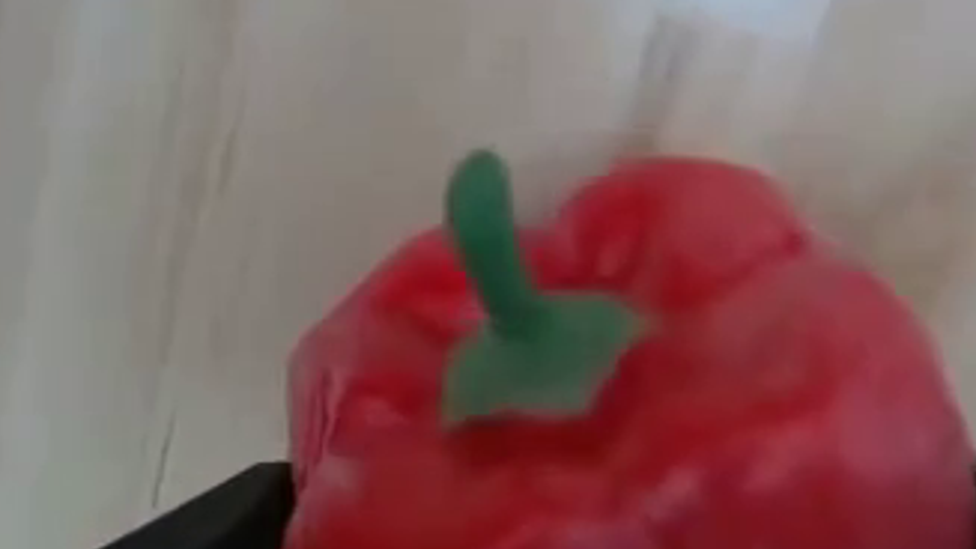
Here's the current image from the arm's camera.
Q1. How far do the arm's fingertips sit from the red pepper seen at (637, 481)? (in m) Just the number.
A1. 0.029

